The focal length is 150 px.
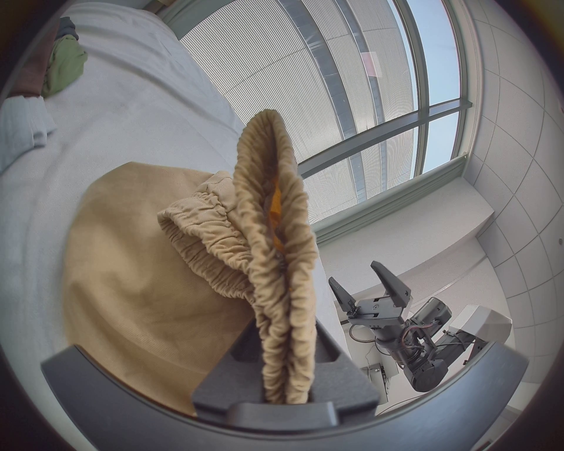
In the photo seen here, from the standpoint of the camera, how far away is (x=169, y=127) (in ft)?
0.746

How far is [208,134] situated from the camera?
1.190 ft

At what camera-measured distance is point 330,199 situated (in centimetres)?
162.3

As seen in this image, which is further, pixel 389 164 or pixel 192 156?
pixel 389 164

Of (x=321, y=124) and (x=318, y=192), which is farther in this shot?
(x=318, y=192)

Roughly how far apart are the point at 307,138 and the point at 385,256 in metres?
1.601

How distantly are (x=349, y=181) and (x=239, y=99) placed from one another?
1248 mm

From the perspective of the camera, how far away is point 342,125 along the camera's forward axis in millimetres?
1097

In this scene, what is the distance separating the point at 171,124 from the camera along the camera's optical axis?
23.8 cm

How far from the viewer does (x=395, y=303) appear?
16.1 cm

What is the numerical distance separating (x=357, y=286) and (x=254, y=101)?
208.4 cm

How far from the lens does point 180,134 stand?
10.04 inches

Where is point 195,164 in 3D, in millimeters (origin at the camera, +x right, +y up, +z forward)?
(-177, 125, 272)

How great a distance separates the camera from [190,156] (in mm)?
266

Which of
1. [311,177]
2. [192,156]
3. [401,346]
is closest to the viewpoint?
[401,346]

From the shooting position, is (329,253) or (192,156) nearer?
(192,156)

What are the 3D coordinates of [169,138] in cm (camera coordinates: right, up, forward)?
(-21.4, 16.8, 22.4)

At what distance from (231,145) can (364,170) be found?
4.571 ft

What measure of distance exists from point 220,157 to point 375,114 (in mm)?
1426

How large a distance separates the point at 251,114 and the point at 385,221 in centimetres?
198.1

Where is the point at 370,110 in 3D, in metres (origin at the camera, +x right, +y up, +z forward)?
(0.762, 0.995, 1.000)

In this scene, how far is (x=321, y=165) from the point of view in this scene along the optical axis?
4.153ft

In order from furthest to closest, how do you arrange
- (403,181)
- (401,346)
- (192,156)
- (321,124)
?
1. (403,181)
2. (321,124)
3. (192,156)
4. (401,346)
